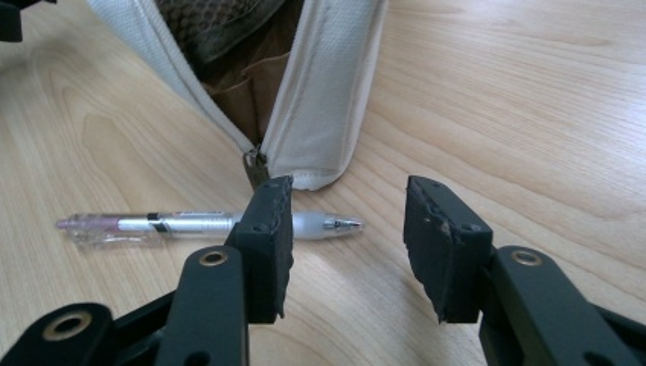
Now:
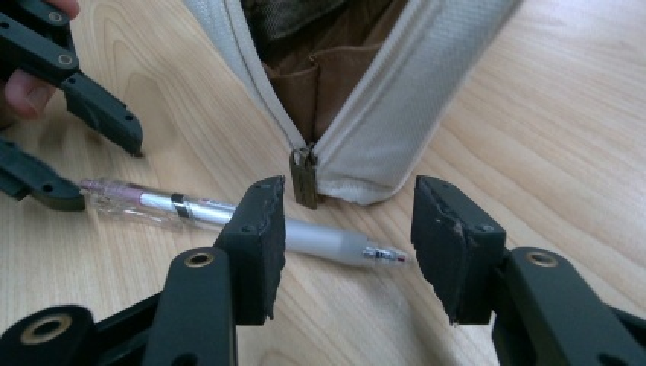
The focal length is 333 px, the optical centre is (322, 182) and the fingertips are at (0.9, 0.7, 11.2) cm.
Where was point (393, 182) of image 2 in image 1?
[334, 164]
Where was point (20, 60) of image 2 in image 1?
out of view
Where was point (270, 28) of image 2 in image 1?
[203, 53]
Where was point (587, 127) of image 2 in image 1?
[490, 93]
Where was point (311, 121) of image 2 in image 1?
[254, 125]
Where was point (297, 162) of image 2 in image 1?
[250, 163]
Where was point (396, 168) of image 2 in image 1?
[332, 151]
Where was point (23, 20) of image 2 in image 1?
out of view
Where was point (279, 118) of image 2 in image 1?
[226, 127]
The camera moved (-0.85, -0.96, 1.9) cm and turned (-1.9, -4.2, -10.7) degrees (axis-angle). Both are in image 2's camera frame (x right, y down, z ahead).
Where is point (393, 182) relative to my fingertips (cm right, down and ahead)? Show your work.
In image 1: (334, 164)
Lens distortion: small
Without the rotation = (334, 164) rotated by (1.9, 4.2, 10.7) degrees = (363, 158)
Disparity in x = 363 - 393 = -30 px
Pixels from centre = 363 - 322 = 41 px
Depth = (focal length * move right - pixels from centre * move ahead) / disparity = (333 * (-0.85) - 41 * 1.9) / (-30) = (-283.05 - 77.9) / (-30) = -360.95 / (-30) = 12.0 cm
Right of the camera = (x - centre x) * depth / focal length = (393 - 322) * 12.0 / 333 = 2.6 cm
Down from the camera = (y - centre y) * depth / focal length = (182 - 182) * 12.0 / 333 = 0.0 cm
From the fingertips = (right, down, depth) - fingertips = (2.6, 0.0, 12.0) - (0.9, 0.7, 11.2) = (1.7, -0.7, 0.8) cm
Between the fingers? maybe
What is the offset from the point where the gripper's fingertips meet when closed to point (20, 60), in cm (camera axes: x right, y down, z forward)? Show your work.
In image 1: out of view, so can't triangulate
Depth by eye: about 14.8 cm
Right of the camera = (x - centre x) * depth / focal length = (20 - 322) * 14.8 / 333 = -13.4 cm
Down from the camera = (y - centre y) * depth / focal length = (60 - 182) * 14.8 / 333 = -5.4 cm
From the fingertips = (right, down, depth) - fingertips = (-13.4, -5.4, 14.8) - (0.9, 0.7, 11.2) = (-14.3, -6.1, 3.6) cm
Between the fingers? no
